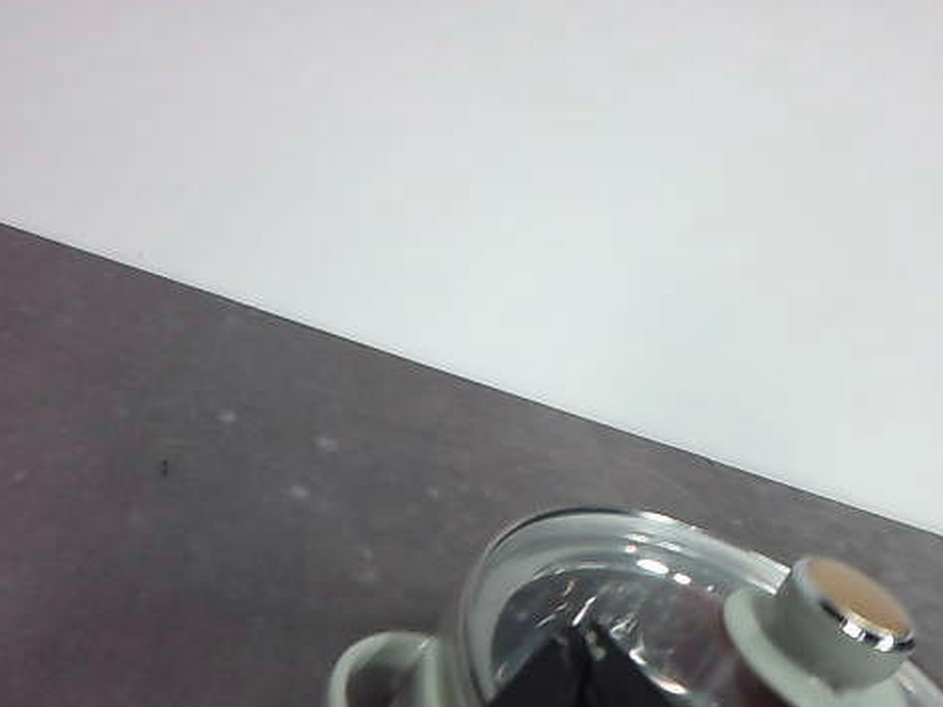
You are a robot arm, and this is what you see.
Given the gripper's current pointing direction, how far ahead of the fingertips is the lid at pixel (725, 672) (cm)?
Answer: 14.6 cm
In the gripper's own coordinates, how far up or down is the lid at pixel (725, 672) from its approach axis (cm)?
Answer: Down: 9.8 cm
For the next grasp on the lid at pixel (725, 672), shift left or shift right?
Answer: Right
